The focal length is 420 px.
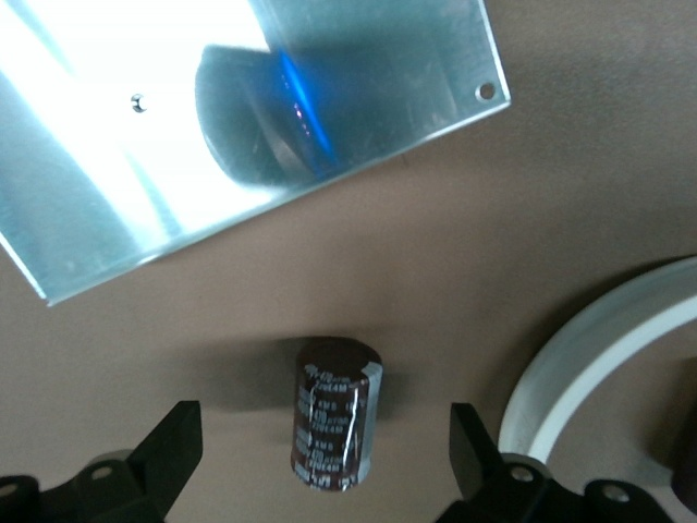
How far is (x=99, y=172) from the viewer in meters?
0.100

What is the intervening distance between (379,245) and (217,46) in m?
0.080

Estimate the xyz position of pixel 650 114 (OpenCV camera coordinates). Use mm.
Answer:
(96, -48, 134)

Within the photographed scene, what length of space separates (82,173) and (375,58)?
7.4 centimetres

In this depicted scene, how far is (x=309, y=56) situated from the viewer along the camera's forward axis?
0.304 ft

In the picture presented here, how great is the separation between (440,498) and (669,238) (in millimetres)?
141

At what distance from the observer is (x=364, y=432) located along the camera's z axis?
14.4cm

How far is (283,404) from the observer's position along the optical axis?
6.68 inches

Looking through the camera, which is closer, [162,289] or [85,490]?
[85,490]

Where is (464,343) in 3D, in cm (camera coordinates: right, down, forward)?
(4.3, 3.0, 16.1)

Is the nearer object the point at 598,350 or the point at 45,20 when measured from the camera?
the point at 45,20

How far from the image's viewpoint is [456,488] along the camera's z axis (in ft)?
0.609

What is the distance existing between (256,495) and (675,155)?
0.685 ft

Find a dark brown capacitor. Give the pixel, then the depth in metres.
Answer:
[332,413], 0.138 metres

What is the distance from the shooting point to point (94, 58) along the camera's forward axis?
0.302 feet

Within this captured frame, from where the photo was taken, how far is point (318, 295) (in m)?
0.154

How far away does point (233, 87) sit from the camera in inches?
3.72

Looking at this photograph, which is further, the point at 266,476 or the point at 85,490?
the point at 266,476
